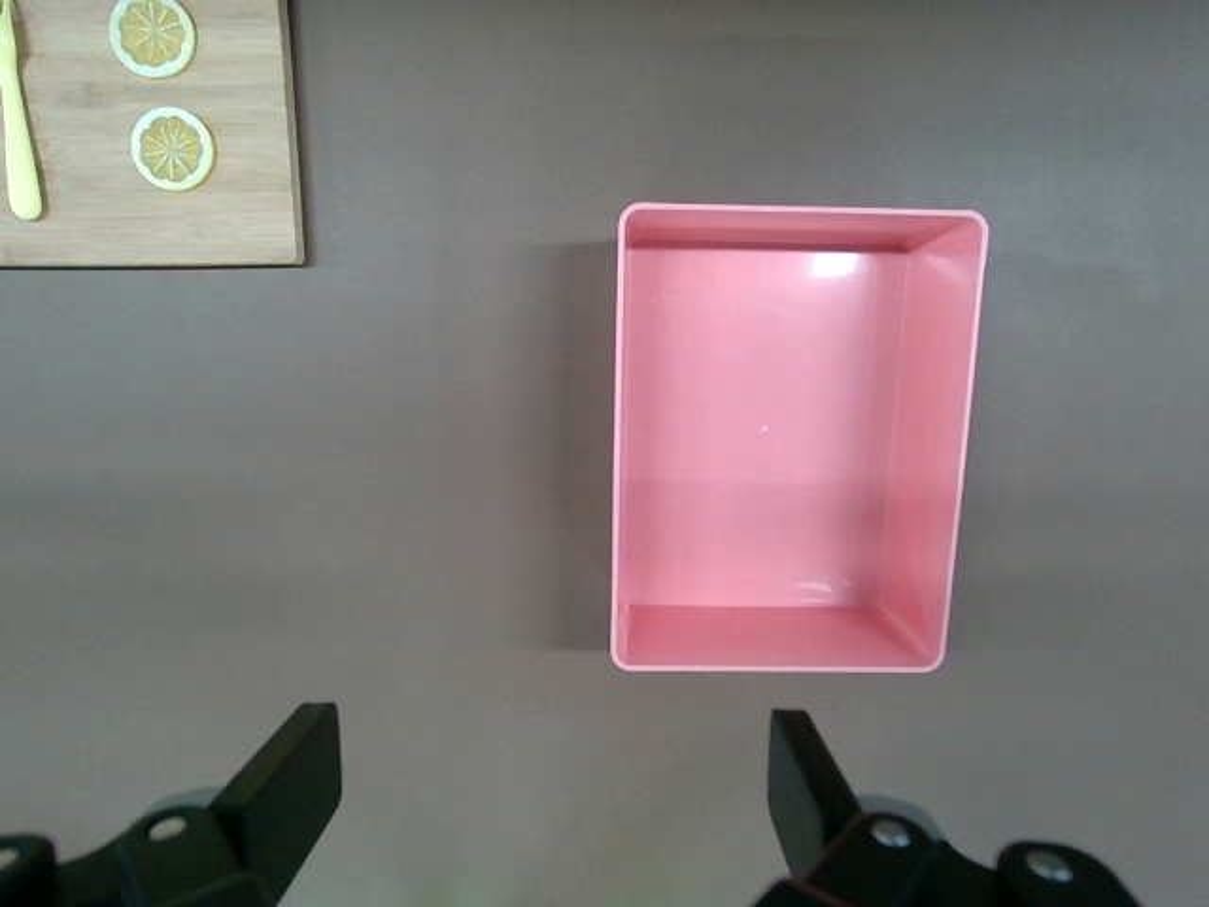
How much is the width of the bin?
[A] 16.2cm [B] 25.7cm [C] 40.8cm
[B]
